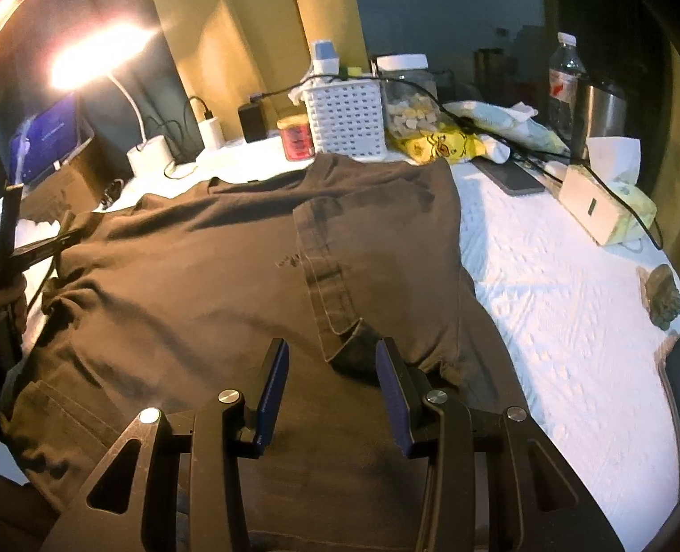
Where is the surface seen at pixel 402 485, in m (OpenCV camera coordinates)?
(0.032, 0.104, 0.105)

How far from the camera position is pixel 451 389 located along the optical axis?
129 millimetres

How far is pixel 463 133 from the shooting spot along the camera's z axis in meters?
0.292

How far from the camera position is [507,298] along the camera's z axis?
172 millimetres

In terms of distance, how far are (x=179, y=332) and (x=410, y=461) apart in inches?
7.20

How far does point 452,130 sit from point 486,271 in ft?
0.694

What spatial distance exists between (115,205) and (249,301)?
442mm

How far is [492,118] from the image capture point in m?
0.257

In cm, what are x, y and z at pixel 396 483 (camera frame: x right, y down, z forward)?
(2.9, 10.4, 10.6)

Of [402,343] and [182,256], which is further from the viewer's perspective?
[182,256]

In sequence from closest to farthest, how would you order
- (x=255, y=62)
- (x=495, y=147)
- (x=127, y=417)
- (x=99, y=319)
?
1. (x=127, y=417)
2. (x=99, y=319)
3. (x=495, y=147)
4. (x=255, y=62)

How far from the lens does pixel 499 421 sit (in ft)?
0.217

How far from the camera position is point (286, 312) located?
0.189 metres

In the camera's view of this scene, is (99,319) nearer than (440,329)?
No

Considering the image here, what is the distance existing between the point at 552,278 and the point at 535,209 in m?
0.103

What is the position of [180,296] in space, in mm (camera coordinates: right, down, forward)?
(-140, 18, 211)

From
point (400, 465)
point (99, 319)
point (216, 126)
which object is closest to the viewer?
point (400, 465)

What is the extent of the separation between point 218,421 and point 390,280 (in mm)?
151

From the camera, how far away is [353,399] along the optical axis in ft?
0.466

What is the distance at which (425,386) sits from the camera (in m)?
0.083

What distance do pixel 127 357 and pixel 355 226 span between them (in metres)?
0.230

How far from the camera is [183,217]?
0.282m

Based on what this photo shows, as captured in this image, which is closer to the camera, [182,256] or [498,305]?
[498,305]
